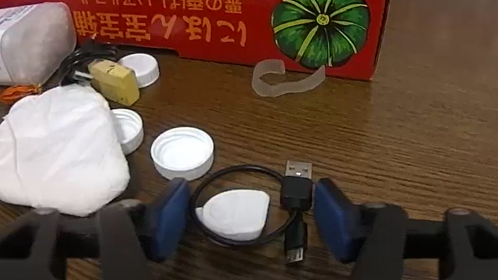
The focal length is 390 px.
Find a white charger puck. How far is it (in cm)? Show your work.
Pixel: (235, 213)
Edge pixels: (196, 215), (267, 215)
Span in pixels = 267 - 196 = 71 px
Physical span ≈ 2.9 cm
Depth = focal length × physical span / span in pixels = 390 × 2.9 / 71 = 15.9 cm
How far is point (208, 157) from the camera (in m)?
0.180
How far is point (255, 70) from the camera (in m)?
0.250
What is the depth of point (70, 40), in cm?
26.7
